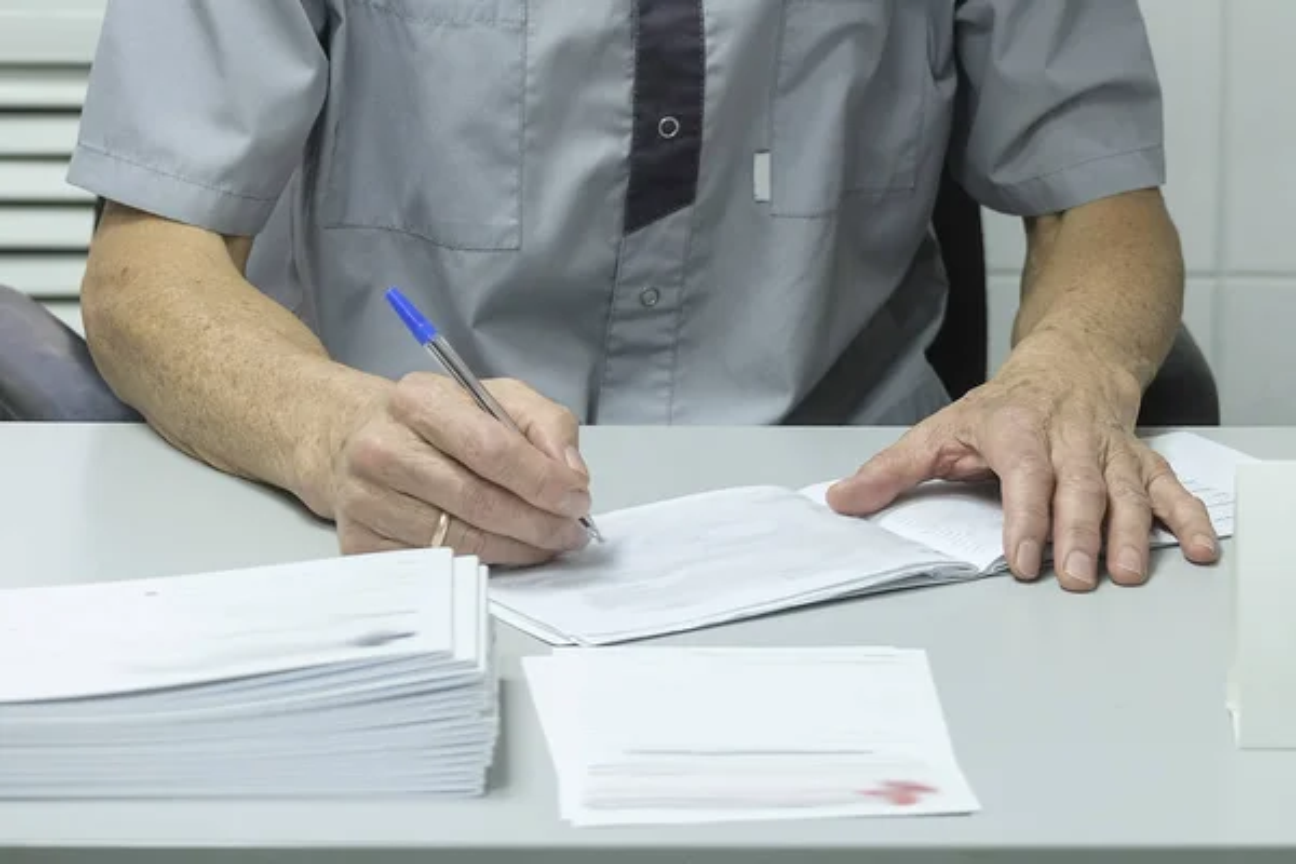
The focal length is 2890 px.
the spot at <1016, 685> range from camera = 1.15 m
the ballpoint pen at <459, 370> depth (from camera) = 1.25 m
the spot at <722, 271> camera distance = 1.64 m
